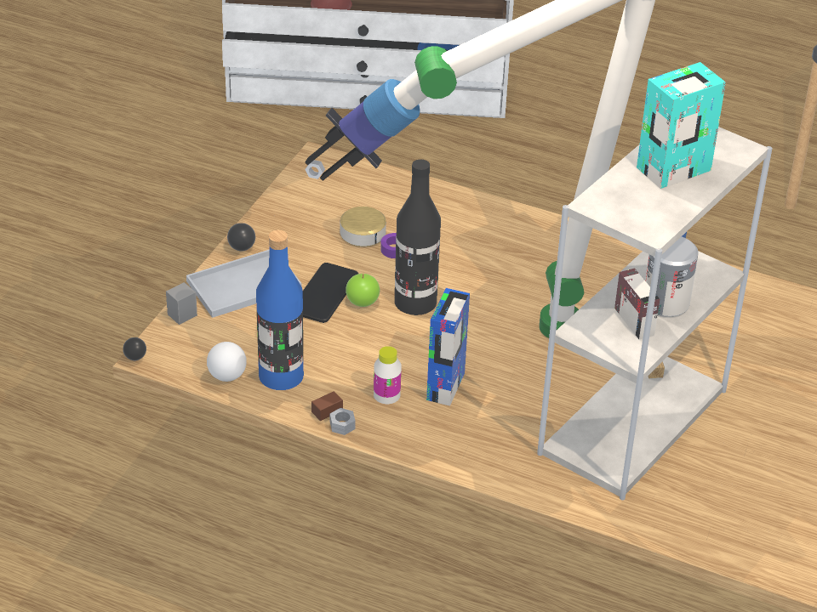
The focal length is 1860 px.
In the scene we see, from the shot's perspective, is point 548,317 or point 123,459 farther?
point 123,459

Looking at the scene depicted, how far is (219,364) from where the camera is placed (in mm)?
3086

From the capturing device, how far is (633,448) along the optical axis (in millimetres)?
3014

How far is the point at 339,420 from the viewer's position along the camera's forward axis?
120.62 inches

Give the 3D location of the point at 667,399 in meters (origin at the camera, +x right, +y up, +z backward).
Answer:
(0.434, -0.156, -3.106)

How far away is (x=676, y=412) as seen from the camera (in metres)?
3.08

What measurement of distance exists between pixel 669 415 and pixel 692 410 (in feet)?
0.14

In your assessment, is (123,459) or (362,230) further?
(123,459)

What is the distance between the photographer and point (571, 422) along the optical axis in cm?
305.7

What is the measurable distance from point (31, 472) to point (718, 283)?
163.5cm

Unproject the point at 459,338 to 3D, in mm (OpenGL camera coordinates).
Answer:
(85, -54, -3051)

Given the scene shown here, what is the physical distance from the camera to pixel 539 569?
372.6cm

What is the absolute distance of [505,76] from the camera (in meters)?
4.84

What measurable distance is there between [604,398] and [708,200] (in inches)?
20.06

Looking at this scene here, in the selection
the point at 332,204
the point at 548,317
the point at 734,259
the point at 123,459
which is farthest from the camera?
the point at 734,259

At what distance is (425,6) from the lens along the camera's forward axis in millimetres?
4804

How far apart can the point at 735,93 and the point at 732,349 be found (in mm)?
2109
